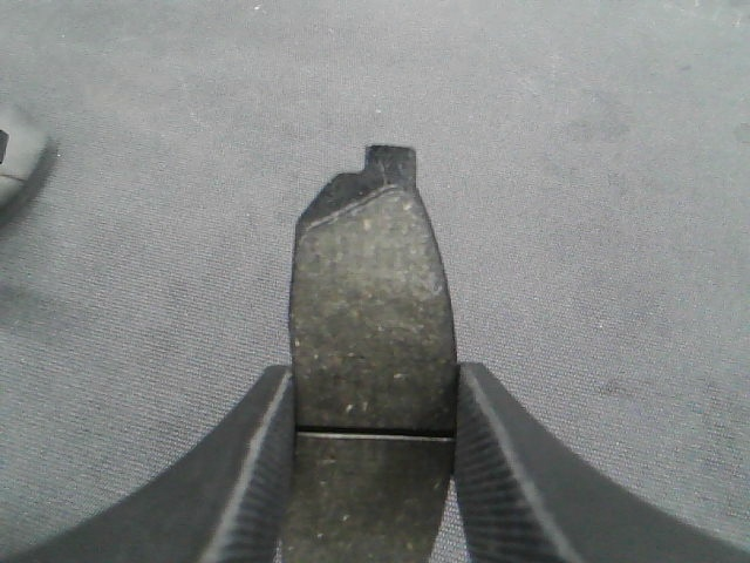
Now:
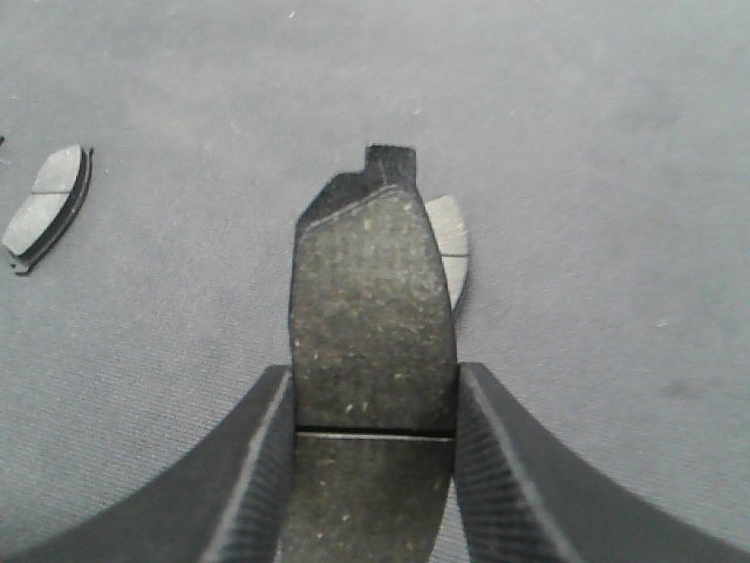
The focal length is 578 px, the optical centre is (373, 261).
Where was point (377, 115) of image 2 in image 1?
[339, 112]
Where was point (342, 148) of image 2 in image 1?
[304, 143]
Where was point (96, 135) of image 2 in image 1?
[49, 118]
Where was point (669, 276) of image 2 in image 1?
[611, 280]
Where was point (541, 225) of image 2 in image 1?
[493, 227]
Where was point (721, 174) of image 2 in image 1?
[663, 185]
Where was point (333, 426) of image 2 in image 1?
moved
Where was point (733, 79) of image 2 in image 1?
[679, 95]
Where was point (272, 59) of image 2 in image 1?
[235, 51]
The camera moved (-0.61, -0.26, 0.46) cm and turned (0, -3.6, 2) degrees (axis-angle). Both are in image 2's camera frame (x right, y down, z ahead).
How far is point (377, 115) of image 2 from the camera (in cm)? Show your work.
Match in image 1: (339, 112)
Lens distortion: small
Corrected for the turn = (339, 112) rotated by (0, 3.6, -2) degrees = (370, 113)
Disparity in x = 370 - 377 = -7 px, too small to triangulate
Depth: about 45.4 cm
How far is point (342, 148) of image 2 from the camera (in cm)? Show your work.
Match in image 1: (304, 143)
Lens distortion: small
Corrected for the turn = (304, 143) rotated by (0, 3.6, -2) degrees = (337, 146)
Disparity in x = 337 - 342 = -5 px, too small to triangulate
Depth: about 43.6 cm
